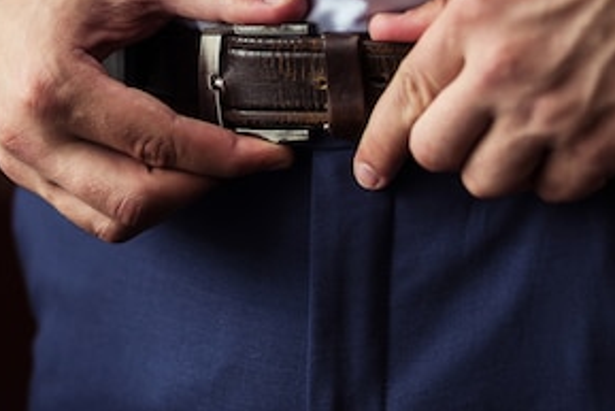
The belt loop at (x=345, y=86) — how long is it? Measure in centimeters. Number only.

3.8

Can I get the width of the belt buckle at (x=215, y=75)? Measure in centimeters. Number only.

4.6

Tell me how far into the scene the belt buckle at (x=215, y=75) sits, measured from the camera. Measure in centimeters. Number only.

89.3

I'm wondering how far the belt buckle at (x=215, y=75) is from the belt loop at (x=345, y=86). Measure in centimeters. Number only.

5.3

